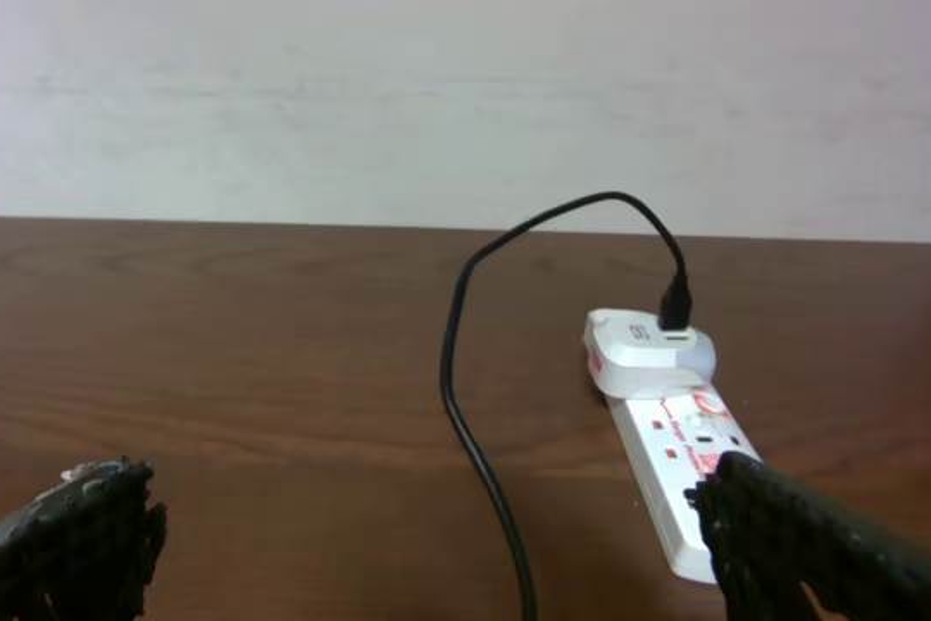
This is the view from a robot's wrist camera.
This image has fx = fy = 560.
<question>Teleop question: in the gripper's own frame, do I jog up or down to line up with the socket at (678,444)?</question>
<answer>Down</answer>
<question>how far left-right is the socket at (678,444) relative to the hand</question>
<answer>Right by 5.6 in</answer>
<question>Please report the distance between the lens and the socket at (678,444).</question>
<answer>About 11.9 in</answer>
